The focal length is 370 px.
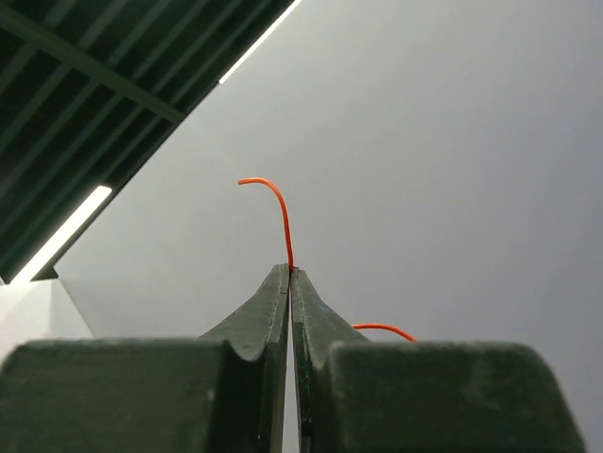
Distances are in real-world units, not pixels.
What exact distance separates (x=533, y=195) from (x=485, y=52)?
0.186 metres

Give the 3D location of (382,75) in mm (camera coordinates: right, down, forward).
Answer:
(119, -207, 491)

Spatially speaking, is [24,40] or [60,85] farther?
[60,85]

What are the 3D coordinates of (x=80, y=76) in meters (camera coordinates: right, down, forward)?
(-0.905, -0.647, 1.548)

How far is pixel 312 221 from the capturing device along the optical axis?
20.04 inches

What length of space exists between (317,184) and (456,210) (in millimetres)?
182

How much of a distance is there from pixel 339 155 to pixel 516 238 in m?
0.239

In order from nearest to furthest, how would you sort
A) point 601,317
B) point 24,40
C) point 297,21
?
point 601,317, point 297,21, point 24,40

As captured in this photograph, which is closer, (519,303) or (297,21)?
(519,303)

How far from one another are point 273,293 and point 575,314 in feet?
1.501

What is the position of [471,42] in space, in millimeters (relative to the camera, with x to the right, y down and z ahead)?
(222, -233, 457)

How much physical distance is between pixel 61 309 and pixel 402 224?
0.574 m

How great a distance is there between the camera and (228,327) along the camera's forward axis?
84 mm

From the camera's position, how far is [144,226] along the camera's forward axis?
23.75 inches

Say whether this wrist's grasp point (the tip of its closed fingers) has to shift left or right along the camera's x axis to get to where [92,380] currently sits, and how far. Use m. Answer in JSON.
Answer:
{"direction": "left", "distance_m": 0.016}

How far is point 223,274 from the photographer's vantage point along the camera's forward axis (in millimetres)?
550

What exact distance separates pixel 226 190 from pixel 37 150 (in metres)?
1.503

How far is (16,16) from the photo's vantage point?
46.74 inches

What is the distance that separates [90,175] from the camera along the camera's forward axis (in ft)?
6.394

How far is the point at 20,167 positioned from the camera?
162.6 centimetres

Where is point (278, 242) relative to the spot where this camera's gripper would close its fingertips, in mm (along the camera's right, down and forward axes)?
(-21, -1, 375)

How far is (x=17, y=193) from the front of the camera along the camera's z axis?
175.4 centimetres

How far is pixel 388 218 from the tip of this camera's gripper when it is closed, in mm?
351

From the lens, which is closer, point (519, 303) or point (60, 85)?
point (519, 303)

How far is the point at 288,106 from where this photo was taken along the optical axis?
53.5 cm

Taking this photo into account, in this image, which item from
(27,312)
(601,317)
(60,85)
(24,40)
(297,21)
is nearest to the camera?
(601,317)

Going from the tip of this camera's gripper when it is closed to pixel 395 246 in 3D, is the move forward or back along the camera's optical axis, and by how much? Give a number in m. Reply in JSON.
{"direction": "forward", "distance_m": 0.323}
